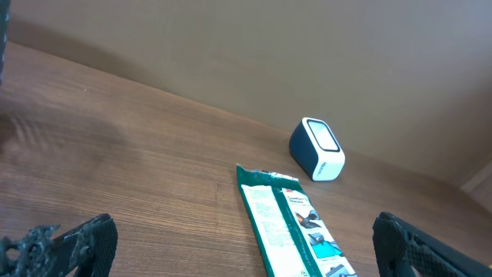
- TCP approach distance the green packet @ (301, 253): 14.9 centimetres
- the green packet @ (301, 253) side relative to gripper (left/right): Right
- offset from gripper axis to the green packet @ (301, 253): Right 7.0 centimetres; down 19.7 centimetres
